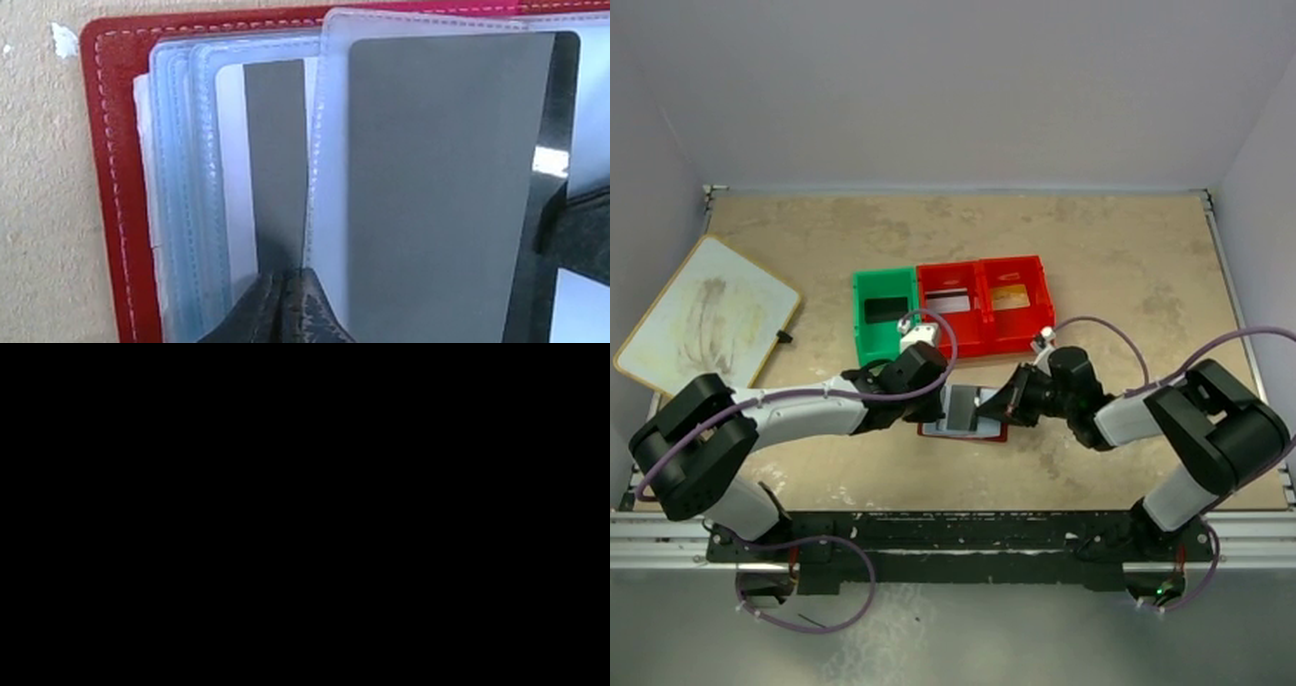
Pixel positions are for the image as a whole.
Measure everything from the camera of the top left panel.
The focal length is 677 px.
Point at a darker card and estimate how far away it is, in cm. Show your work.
Position in the image: (274, 147)
Opposite edges: (251, 166), (307, 165)
Apparent span = sqrt((307 - 251)^2 + (166 - 165)^2) = 56 px
Physical span ≈ 1.2 cm
Distance = focal length * physical span / apparent span = 677 * 1.2 / 56 = 14.5 cm
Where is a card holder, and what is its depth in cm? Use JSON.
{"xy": [115, 200], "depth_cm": 14.6}
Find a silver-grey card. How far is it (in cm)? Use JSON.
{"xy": [435, 200], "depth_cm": 15.8}
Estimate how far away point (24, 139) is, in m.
0.14
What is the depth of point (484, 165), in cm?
15.9
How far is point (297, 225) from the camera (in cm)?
14.9
